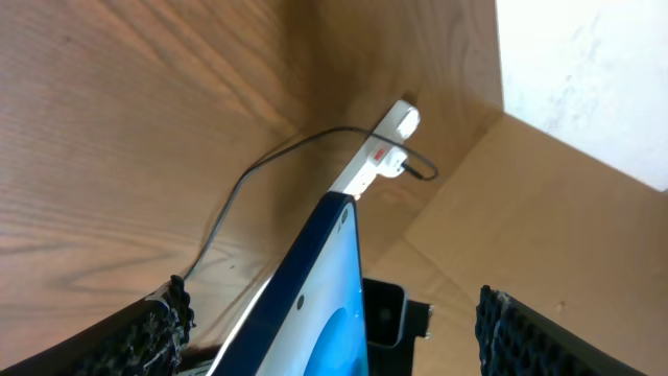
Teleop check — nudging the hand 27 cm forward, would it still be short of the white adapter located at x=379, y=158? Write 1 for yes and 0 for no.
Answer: 1
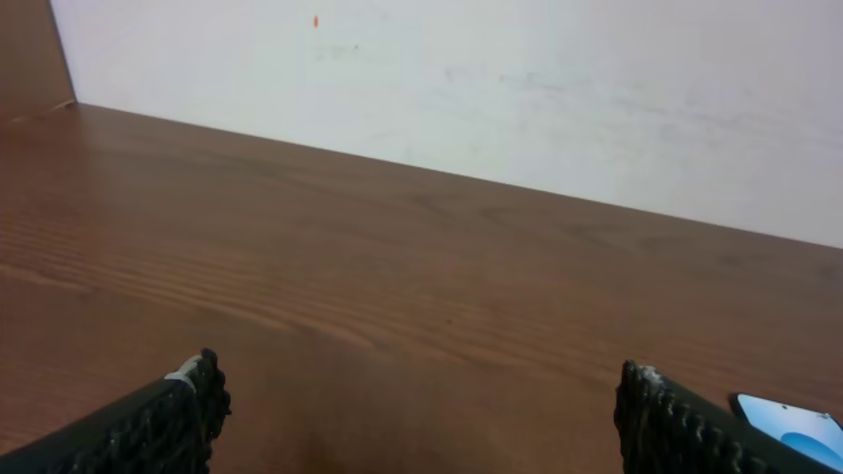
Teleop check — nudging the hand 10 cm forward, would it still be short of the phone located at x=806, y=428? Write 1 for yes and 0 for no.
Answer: 1
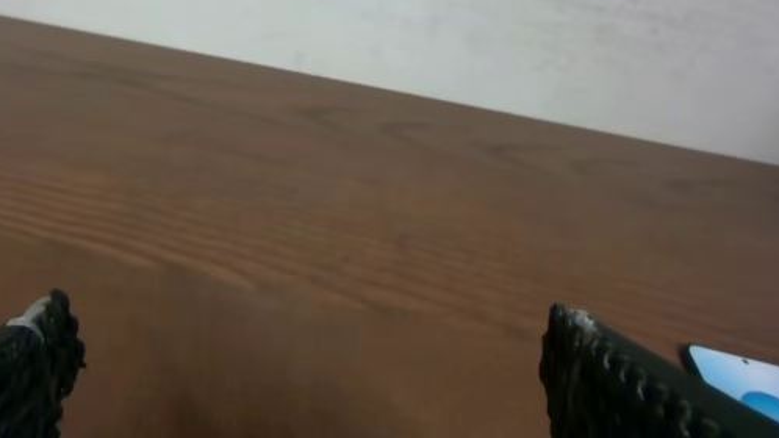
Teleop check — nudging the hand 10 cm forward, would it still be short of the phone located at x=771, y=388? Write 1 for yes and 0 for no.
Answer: 1
